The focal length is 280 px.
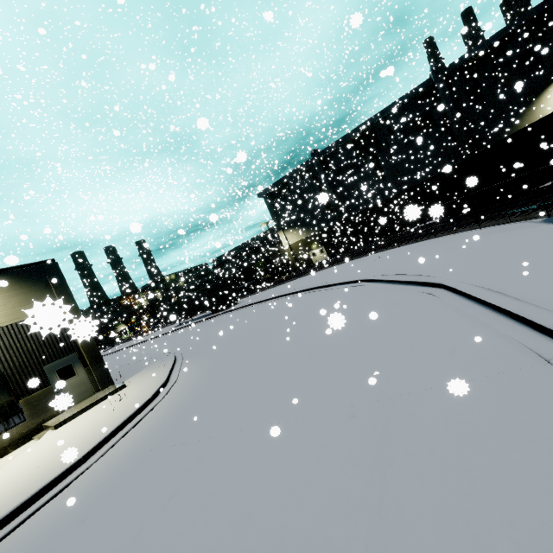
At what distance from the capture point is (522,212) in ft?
48.1

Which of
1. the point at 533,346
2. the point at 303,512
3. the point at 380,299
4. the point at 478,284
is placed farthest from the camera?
the point at 380,299

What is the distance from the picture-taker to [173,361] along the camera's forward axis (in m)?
15.6

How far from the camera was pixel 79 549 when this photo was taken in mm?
4566

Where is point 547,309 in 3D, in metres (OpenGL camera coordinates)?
(4.98, -0.61, -5.08)

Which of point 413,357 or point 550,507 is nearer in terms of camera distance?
point 550,507

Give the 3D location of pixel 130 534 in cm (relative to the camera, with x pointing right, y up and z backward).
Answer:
(-233, -412, -442)

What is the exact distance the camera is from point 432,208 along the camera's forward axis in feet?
7.08

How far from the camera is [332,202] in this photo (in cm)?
4197

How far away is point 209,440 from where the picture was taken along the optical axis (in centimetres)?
625

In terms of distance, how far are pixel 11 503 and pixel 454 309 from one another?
479 inches

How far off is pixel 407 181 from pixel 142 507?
138ft

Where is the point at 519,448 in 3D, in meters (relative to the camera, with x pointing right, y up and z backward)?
(2.78, -1.96, -3.16)

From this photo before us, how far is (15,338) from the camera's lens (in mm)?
13281

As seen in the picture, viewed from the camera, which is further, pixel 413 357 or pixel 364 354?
pixel 364 354

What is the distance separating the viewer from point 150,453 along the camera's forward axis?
683 cm

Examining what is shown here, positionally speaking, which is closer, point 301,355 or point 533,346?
point 533,346

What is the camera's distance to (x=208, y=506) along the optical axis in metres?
4.29

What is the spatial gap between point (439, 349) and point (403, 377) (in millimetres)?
1139

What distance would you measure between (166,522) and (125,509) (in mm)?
1362

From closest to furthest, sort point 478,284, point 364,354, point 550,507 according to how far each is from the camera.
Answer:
1. point 550,507
2. point 364,354
3. point 478,284

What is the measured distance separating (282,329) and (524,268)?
9095 mm

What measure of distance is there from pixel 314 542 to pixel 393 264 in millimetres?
14851
